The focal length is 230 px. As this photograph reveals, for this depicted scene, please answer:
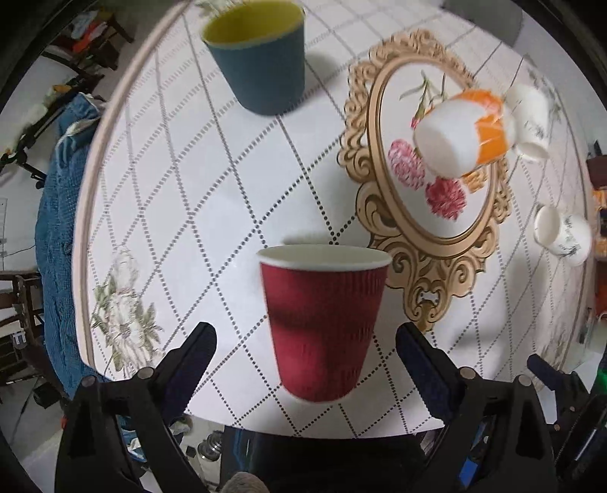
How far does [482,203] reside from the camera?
200 millimetres

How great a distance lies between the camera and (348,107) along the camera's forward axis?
0.199 metres

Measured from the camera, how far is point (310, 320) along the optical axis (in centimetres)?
12.4

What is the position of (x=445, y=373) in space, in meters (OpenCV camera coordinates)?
(0.052, 0.043, 0.068)

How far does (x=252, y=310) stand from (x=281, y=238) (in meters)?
0.072

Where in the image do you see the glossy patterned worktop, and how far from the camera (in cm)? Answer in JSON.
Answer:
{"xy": [213, 212], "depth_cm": 20.8}

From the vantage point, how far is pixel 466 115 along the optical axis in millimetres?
129

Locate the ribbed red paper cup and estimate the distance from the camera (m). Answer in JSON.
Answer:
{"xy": [323, 322], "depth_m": 0.124}

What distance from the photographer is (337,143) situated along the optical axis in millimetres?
202

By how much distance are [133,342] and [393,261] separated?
1.025 ft

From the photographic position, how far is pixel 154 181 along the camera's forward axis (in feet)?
0.682

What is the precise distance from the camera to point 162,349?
21.6 cm

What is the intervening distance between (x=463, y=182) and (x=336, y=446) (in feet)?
1.257

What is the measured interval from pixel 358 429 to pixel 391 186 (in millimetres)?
270

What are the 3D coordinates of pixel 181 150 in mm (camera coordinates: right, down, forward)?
(-132, -115, 205)

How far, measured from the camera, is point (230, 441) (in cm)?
89.7
